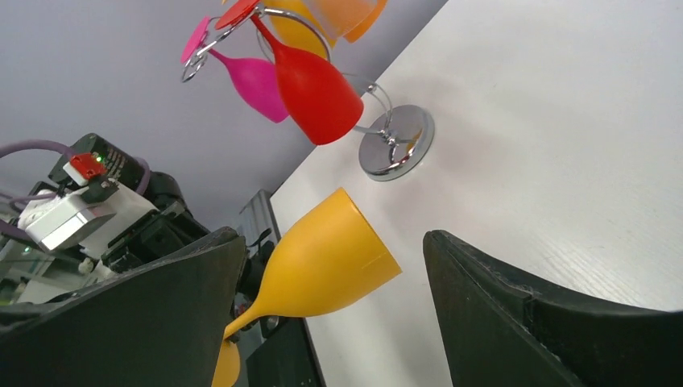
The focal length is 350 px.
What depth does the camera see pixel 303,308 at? 26.3 centimetres
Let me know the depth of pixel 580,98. 41.5 centimetres
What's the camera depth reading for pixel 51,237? 24.5 centimetres
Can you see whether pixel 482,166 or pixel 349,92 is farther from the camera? pixel 482,166
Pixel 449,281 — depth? 11.7 centimetres
